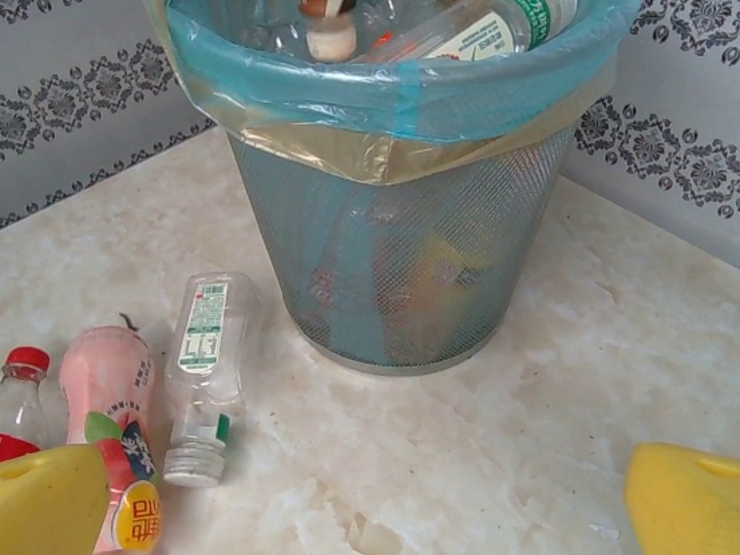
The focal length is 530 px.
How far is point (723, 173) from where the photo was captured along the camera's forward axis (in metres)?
0.49

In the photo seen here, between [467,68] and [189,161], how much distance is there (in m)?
0.51

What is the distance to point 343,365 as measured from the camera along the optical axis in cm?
45.1

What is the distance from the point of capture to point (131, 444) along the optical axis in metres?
0.35

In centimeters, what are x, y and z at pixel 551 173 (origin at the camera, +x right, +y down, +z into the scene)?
(11.2, -6.4, 32.3)

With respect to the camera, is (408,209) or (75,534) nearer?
(75,534)

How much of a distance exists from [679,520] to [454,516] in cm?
31.6

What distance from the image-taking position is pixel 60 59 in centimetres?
58.7

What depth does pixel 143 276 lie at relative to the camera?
1.718 ft

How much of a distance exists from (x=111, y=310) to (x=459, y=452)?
13.49 inches

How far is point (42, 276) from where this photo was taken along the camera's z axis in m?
0.53

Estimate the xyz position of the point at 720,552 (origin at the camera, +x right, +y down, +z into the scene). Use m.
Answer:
(0.048, 0.038, 0.073)

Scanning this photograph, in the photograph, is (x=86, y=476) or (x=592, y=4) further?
(x=592, y=4)

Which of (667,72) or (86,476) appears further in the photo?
(667,72)

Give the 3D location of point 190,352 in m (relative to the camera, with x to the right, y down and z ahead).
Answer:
(-0.135, 0.056, 0.394)

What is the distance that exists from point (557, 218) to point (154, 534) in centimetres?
46.6

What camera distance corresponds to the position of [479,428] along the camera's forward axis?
1.350 ft

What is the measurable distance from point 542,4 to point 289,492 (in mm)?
370

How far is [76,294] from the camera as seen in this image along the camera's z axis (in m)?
0.51

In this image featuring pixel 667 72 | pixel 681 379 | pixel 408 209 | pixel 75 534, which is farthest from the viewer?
pixel 667 72

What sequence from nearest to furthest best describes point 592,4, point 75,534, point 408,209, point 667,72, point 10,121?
1. point 75,534
2. point 408,209
3. point 592,4
4. point 667,72
5. point 10,121

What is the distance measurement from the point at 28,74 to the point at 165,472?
482 millimetres

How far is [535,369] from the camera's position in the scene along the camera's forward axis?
1.456ft
